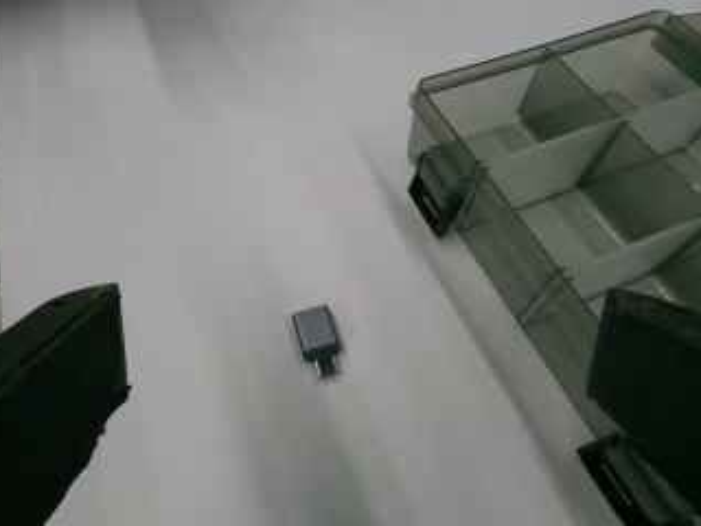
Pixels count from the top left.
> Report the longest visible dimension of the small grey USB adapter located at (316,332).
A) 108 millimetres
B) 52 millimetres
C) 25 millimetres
C)
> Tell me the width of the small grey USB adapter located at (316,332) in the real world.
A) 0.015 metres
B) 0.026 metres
A)
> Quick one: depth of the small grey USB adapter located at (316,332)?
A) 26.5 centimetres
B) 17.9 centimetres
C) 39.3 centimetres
B)
